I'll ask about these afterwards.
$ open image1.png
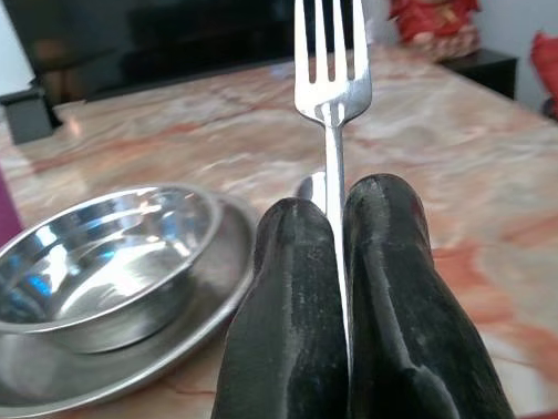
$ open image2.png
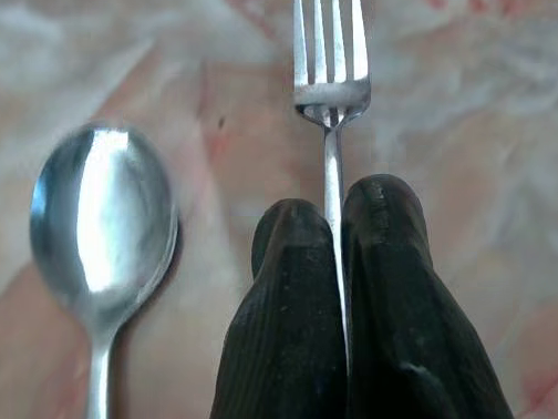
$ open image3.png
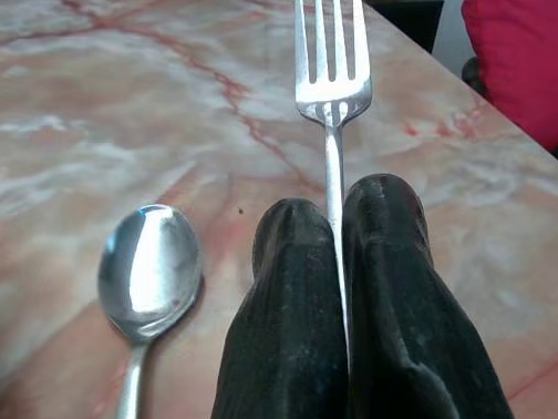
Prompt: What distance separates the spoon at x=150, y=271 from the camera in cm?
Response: 18.5 centimetres

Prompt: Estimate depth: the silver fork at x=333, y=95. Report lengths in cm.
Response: 13.7 centimetres

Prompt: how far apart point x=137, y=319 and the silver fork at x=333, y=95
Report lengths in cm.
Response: 11.2 centimetres

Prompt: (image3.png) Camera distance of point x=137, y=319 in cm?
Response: 17.6 centimetres

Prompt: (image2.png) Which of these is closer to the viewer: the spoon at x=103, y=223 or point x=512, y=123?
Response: the spoon at x=103, y=223

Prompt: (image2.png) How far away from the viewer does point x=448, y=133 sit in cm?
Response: 18.3 centimetres

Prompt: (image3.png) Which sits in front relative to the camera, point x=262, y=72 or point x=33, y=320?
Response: point x=33, y=320

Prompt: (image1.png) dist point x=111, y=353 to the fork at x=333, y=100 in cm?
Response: 18.6 centimetres

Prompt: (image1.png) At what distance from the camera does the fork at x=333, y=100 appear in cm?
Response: 13.4 centimetres

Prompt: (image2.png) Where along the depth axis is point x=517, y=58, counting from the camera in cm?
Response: 21.2 centimetres

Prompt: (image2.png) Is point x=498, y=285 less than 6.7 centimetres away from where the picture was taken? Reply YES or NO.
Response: NO

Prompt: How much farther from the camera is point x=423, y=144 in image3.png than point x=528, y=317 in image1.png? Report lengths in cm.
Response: 6.3 centimetres

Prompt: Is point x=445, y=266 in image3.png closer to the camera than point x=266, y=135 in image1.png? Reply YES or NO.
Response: YES

